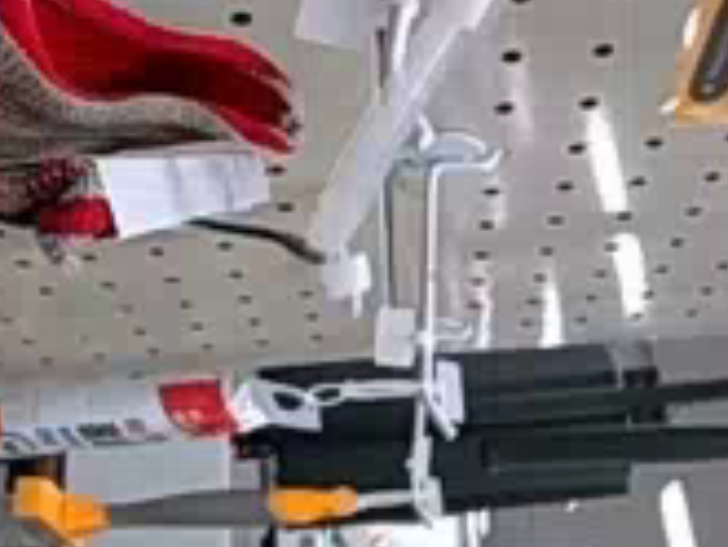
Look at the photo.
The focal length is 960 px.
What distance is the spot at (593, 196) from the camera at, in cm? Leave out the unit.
38.1

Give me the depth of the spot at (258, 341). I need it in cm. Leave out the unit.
50.7

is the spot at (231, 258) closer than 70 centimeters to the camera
Yes

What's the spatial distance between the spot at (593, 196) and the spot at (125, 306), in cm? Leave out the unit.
22.0

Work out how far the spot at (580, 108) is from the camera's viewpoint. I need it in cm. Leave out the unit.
32.4

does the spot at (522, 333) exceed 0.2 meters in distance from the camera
Yes

